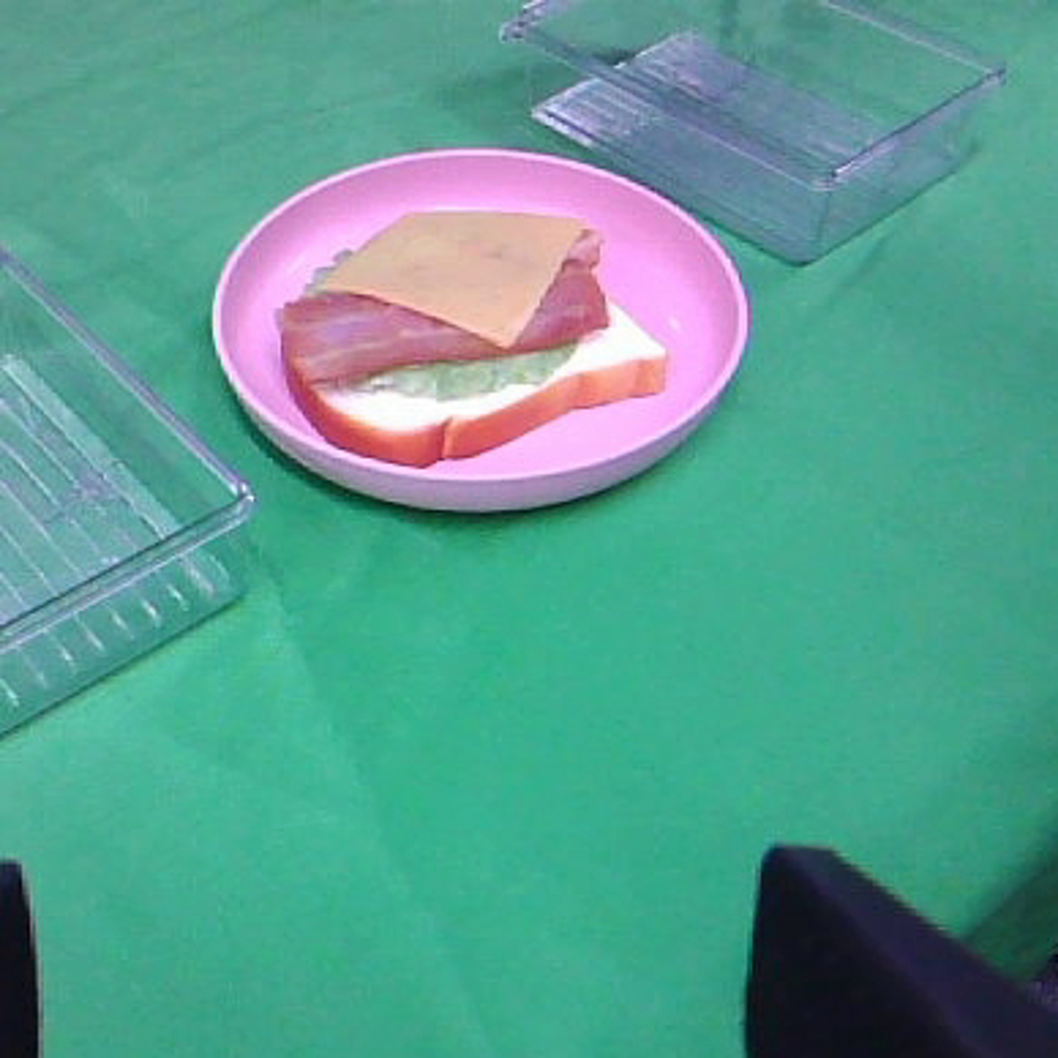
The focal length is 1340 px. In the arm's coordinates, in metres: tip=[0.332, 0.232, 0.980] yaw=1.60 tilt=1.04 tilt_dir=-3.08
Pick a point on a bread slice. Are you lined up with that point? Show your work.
Bread slice: pixel (614, 366)
Where the gripper would land, going straight down: below the picture
Error right in the picture ≈ 0.083 m
Error up in the picture ≈ 0.344 m
Picture right, in the arm's axes = (cos(yaw), sin(yaw)) = (cos(1.60), sin(1.60)) = (-0.029, 1.000)
Picture up, in the arm's axes = (-sin(yaw), cos(yaw)) = (-1.000, -0.029)
Move = error right · picture right + error up · picture up = 0.083 · (-0.029, 1.000) + 0.344 · (-1.000, -0.029) = (-0.346, 0.073) m
Goal = tip + move = (0.332, 0.232) + (-0.346, 0.073) = (-0.014, 0.305) m
Length of the move = √((-0.346)² + 0.073²) = 0.354 m
Lined up (within 0.02 m)? 0.354 ≥ 0.02, so no
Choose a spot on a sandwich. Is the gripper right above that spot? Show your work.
Sandwich: pixel (456, 334)
Where the gripper would land, going straight down: below the picture
Error right in the picture ≈ 0.022 m
Error up in the picture ≈ 0.350 m
Picture right, in the arm's axes = (cos(yaw), sin(yaw)) = (cos(1.60), sin(1.60)) = (-0.029, 1.000)
Picture up, in the arm's axes = (-sin(yaw), cos(yaw)) = (-1.000, -0.029)
Move = error right · picture right + error up · picture up = 0.022 · (-0.029, 1.000) + 0.350 · (-1.000, -0.029) = (-0.351, 0.012) m
Goal = tip + move = (0.332, 0.232) + (-0.351, 0.012) = (-0.019, 0.244) m
Length of the move = √((-0.351)² + 0.012²) = 0.351 m
Lined up (within 0.02 m)? 0.351 ≥ 0.02, so no
